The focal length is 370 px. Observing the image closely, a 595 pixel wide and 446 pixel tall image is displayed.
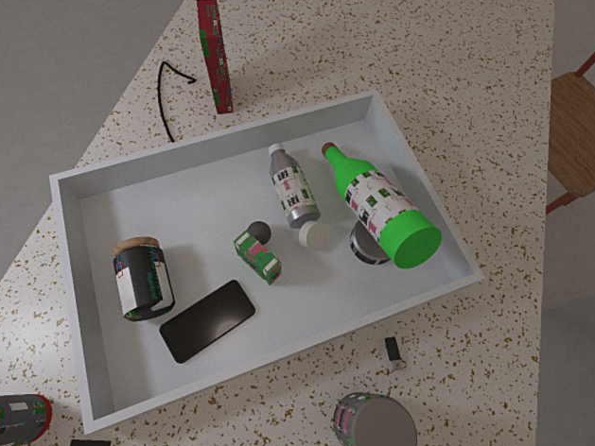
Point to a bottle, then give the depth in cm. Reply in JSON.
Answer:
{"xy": [384, 210], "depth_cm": 52.9}

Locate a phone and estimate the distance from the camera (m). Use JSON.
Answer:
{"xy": [206, 321], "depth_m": 0.592}

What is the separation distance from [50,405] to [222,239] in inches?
13.79

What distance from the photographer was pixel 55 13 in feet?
6.865

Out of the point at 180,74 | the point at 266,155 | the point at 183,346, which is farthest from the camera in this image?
the point at 180,74

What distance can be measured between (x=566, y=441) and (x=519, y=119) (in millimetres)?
1273

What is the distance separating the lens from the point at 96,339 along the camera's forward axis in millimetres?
561

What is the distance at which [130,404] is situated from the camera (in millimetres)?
548

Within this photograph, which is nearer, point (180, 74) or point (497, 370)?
point (497, 370)

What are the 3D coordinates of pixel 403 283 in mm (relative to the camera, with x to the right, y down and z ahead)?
(184, 104, 640)

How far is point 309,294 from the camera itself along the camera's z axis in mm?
625

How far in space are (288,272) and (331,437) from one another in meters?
0.259

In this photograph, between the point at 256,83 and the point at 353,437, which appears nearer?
the point at 353,437

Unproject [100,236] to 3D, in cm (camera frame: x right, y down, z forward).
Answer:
(-34.4, 2.4, 64.9)

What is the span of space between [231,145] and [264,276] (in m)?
0.259

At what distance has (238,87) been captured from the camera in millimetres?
799

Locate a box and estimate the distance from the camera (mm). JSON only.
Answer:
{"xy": [215, 54], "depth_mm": 630}

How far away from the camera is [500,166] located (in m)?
0.749

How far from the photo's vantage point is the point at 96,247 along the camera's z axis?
2.103ft

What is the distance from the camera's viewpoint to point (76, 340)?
1.681 feet
